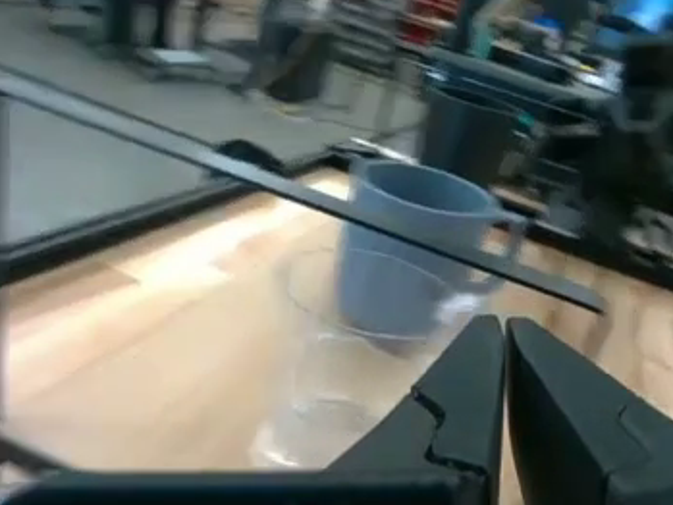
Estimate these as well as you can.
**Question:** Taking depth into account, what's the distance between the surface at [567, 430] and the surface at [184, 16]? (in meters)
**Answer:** 4.493 m

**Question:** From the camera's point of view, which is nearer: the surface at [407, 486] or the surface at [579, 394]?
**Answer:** The surface at [407, 486]

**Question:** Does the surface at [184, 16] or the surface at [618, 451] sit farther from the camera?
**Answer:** The surface at [184, 16]

